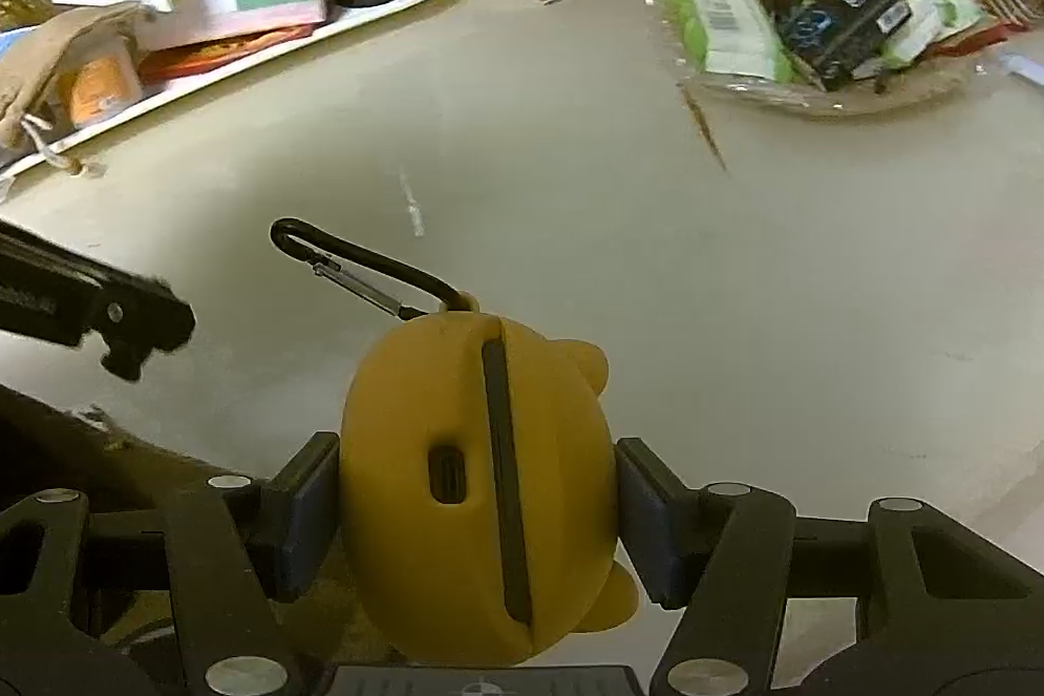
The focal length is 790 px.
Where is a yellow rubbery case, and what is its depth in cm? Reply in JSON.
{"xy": [481, 502], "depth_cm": 11.1}
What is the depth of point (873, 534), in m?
0.079
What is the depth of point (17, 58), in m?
0.431
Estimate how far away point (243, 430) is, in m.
0.323
